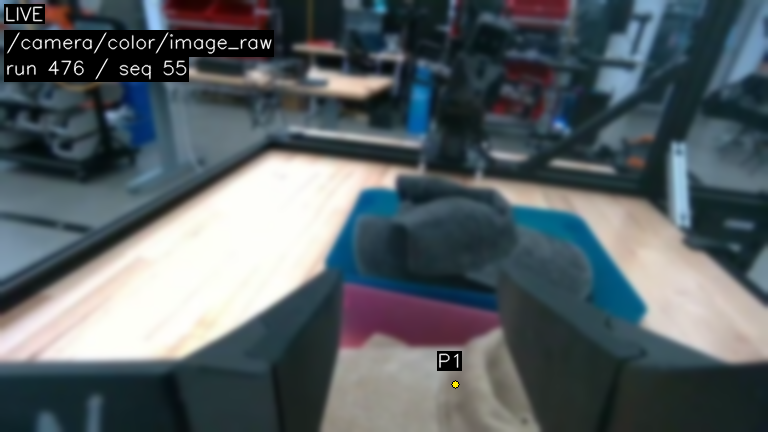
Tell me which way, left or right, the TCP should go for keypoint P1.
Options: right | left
right
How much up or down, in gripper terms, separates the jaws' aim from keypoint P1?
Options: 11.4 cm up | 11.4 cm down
11.4 cm down
